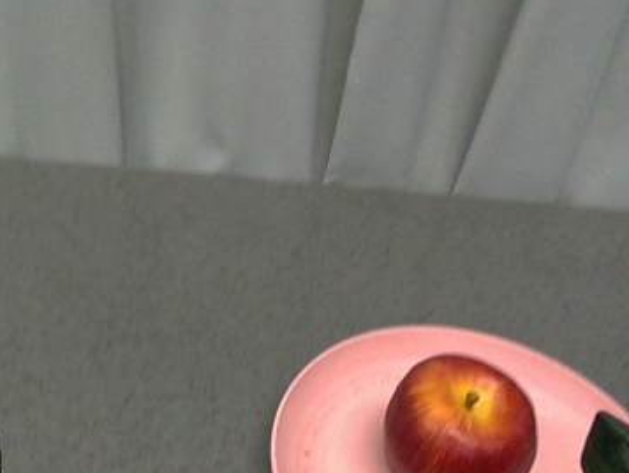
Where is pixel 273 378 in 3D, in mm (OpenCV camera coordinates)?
(-28, 96, 472)

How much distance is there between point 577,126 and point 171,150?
0.38m

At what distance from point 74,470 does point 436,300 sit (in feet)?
1.01

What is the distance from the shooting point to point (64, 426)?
0.41m

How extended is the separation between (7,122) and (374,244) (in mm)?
375

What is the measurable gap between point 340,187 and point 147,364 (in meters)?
0.30

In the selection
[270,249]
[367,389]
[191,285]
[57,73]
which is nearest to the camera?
[367,389]

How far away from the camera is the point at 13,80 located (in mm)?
648

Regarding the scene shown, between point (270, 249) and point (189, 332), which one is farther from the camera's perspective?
point (270, 249)

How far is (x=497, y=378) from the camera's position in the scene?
38.5 cm

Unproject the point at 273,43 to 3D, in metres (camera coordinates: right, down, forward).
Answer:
(-0.037, -0.168, 0.635)

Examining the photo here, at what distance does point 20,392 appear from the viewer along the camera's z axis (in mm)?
433

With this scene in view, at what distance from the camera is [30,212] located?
608 mm

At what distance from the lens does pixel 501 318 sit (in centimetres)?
56.3

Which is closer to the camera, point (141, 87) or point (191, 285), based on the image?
point (191, 285)

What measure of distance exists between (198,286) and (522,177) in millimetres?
342

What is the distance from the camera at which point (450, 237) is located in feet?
2.14

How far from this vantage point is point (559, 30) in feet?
2.04

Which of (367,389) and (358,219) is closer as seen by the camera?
(367,389)

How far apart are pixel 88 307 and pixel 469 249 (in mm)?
331

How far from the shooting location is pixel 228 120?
68.0 cm

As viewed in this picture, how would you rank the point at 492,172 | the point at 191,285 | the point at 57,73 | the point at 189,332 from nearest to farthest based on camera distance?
1. the point at 189,332
2. the point at 191,285
3. the point at 57,73
4. the point at 492,172

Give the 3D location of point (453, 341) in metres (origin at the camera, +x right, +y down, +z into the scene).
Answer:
(0.093, 0.072, 0.488)
